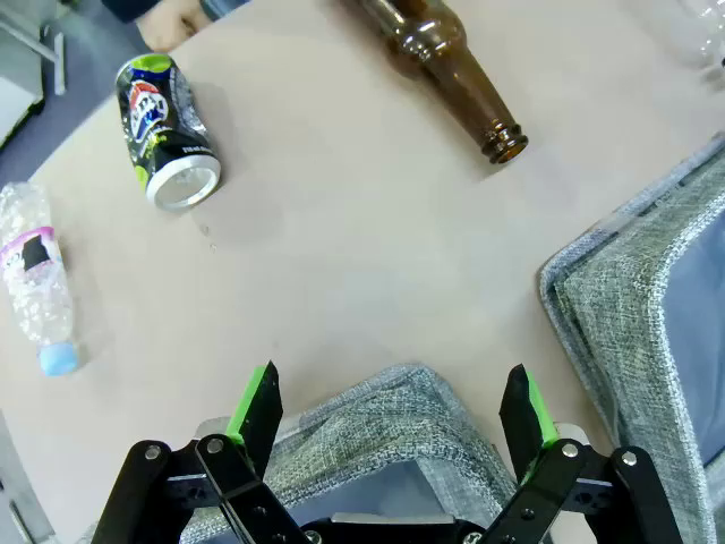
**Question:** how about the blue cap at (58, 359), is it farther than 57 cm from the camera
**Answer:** No

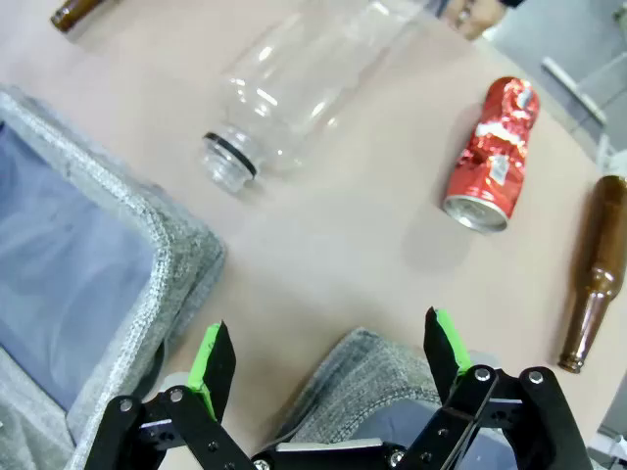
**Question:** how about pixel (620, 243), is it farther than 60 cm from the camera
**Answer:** No

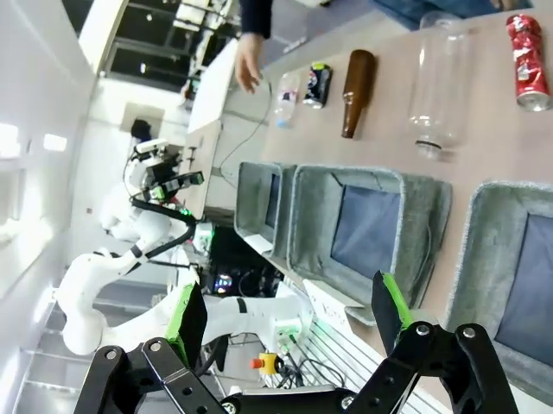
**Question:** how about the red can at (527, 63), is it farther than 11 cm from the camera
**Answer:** Yes

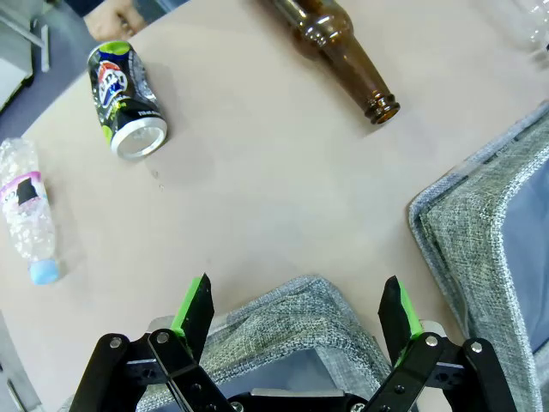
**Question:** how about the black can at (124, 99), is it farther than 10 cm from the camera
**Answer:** Yes

